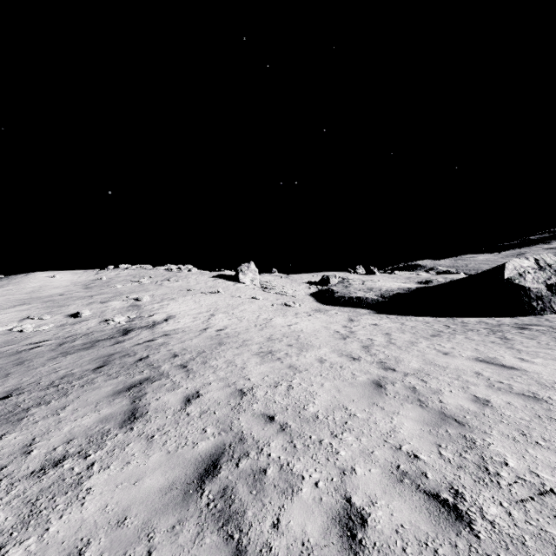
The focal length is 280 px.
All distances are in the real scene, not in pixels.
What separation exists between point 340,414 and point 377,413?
662mm

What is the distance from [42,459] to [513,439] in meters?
7.08

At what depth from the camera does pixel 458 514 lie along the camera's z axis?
2.83 metres

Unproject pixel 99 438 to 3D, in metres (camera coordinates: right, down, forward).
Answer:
(-3.01, 2.70, 4.68)

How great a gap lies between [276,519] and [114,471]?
244 centimetres

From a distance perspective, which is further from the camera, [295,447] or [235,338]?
[235,338]

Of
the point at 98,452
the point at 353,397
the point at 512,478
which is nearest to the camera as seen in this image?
the point at 512,478

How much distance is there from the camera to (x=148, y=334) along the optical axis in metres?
14.0

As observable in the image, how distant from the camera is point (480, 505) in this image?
9.66ft

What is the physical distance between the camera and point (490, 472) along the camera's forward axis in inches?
135

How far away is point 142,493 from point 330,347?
25.7ft

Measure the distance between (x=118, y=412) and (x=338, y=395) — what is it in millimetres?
4488

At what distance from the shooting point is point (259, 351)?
32.4 feet

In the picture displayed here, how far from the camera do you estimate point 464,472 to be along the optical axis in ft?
11.3

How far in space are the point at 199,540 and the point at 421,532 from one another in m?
2.16

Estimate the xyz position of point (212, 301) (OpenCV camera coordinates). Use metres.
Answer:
(-6.00, 2.18, 25.42)

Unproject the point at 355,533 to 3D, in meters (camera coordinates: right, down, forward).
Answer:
(0.76, 2.49, 2.70)

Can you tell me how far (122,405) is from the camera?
588 cm

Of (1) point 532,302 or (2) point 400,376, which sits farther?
(1) point 532,302

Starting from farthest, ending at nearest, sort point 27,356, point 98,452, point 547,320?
point 547,320, point 27,356, point 98,452

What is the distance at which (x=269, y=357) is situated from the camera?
29.7ft

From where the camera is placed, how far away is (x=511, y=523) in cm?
272

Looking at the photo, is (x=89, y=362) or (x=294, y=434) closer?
(x=294, y=434)
